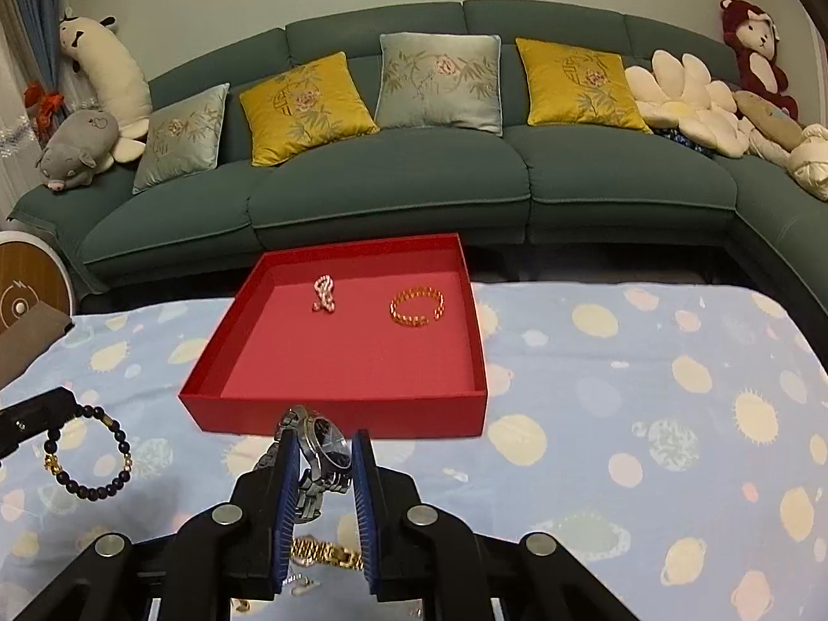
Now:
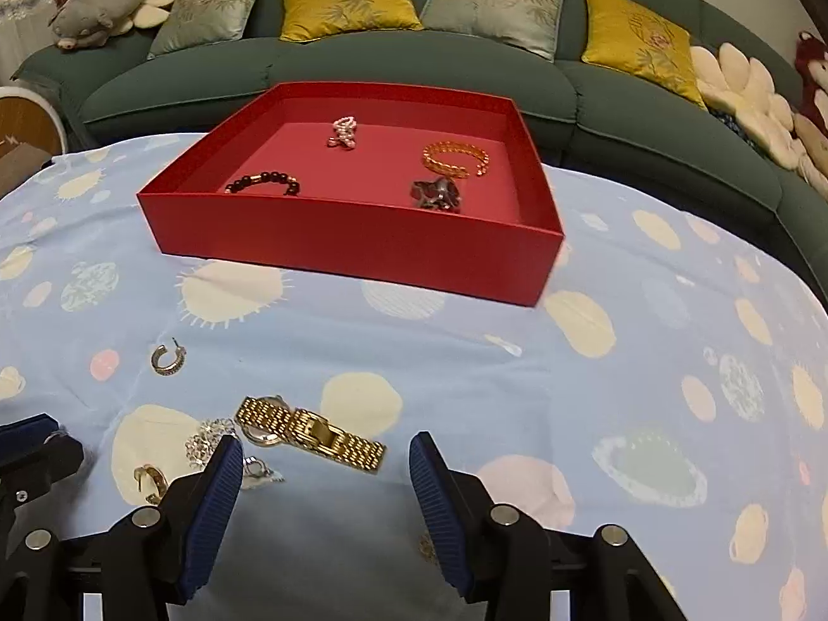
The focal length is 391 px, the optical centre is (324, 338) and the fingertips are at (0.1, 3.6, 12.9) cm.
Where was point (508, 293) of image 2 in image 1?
[459, 431]
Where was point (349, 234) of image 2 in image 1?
[338, 418]
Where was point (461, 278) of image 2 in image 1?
[422, 431]
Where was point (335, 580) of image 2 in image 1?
out of view
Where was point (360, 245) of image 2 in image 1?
[347, 423]
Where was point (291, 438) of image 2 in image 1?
[321, 560]
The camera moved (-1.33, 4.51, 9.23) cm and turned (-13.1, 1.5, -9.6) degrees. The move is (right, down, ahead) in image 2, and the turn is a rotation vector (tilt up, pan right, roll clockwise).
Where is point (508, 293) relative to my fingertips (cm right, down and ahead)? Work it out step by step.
Same point in image 1: (459, 431)
Lens distortion: too large to triangulate
Depth by eye ≈ 18.6 cm
Right of the camera ≈ 9.6 cm
Down from the camera ≈ -2.3 cm
Offset = (right, down, depth) - fingertips = (9.6, -2.3, 18.6) - (0.1, 3.6, 12.9) = (9.5, -5.9, 5.7) cm
Between the fingers? no
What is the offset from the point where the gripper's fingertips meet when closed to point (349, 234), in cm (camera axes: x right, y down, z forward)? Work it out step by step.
Same point in image 1: (338, 418)
Lens distortion: small
With the camera's turn undone = (338, 418) rotated by (13.1, -1.5, 9.6) degrees = (322, 328)
Disparity in y = 328 - 234 = 94 px
Pixels from centre = 328 - 338 = -10 px
Depth = (focal length · move down - pixels from centre · move ahead) / disparity = (391 · 4.51 - (-10) · 9.23) / 94 = (1763.41 - (-92.3)) / 94 = 1855.71 / 94 = 19.7 cm
Right of the camera ≈ 1.3 cm
Down from the camera ≈ -5.4 cm
Offset = (right, down, depth) - fingertips = (1.3, -5.4, 19.7) - (0.1, 3.6, 12.9) = (1.2, -9.0, 6.8) cm
Between the fingers? no
